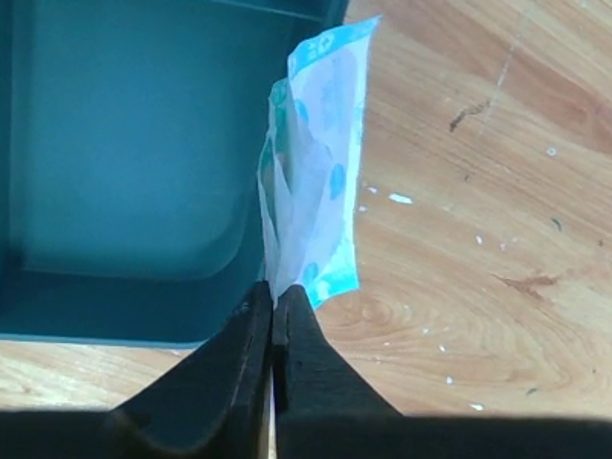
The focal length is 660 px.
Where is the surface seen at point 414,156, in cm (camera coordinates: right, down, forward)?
(3.5, -2.4, 21.4)

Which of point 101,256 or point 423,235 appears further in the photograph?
point 423,235

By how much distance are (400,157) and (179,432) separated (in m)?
0.157

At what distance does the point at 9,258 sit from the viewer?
20.4 centimetres

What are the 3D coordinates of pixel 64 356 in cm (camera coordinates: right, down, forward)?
(-8.6, 4.5, 23.5)

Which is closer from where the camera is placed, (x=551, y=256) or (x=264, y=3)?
(x=264, y=3)

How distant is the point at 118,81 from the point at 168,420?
0.128 metres

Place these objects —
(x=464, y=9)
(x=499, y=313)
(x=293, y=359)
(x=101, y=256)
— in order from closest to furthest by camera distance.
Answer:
(x=293, y=359)
(x=464, y=9)
(x=101, y=256)
(x=499, y=313)

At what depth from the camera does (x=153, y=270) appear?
0.718 ft

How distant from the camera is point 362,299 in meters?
0.246

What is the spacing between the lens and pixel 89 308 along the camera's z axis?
0.204 m

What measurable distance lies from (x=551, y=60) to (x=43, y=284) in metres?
0.173

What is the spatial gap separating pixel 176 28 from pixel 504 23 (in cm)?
9.5

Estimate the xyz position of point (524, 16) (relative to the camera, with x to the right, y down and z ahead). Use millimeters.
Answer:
(64, -63, 192)

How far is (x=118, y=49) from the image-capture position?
6.88 inches

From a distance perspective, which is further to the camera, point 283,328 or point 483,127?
point 483,127

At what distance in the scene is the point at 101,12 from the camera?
0.168m

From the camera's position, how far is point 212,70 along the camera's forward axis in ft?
0.601

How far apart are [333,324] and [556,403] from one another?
129 mm

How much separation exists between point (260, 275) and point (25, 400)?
0.351 feet

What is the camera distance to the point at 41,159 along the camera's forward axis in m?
0.188

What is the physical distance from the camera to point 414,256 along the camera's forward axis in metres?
0.239

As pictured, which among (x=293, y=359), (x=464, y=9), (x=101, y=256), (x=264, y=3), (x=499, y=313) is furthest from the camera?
(x=499, y=313)
